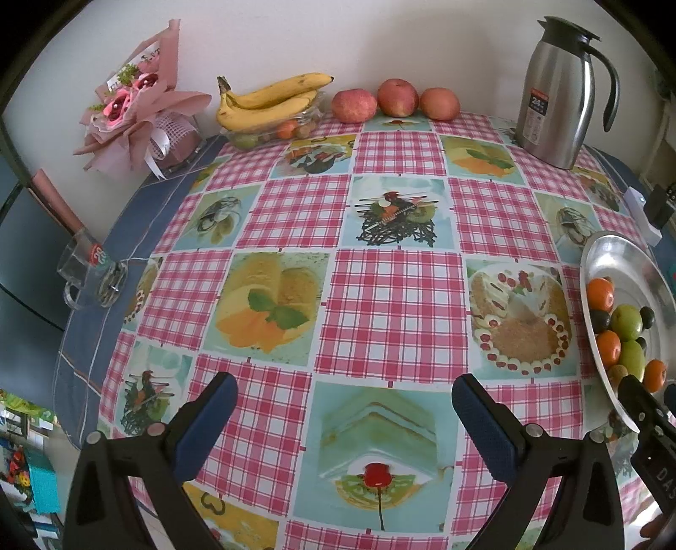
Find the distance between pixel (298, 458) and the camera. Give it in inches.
Looks like 6.6 inches.
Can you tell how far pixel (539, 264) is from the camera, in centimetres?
About 21.1 centimetres.
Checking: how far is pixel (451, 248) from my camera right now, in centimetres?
Pixel (451, 248) sits about 23.5 centimetres away.
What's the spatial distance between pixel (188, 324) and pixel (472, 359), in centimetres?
The distance is about 27.7 centimetres.
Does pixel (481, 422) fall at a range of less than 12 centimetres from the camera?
yes
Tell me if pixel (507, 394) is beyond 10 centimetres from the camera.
yes
